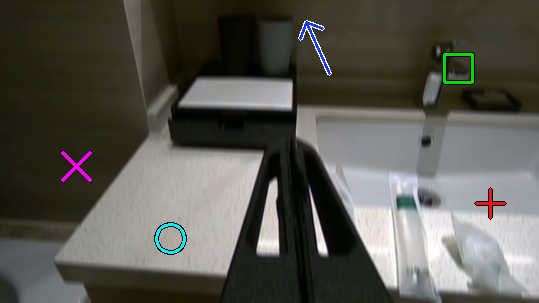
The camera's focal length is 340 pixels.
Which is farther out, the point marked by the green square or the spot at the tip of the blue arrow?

the spot at the tip of the blue arrow

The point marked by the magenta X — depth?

roughly 68.9cm

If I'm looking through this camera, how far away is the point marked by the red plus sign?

roughly 67.6cm

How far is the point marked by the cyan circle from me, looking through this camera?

roughly 40.6cm

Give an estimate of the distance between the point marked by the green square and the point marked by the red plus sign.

roughly 27.8cm

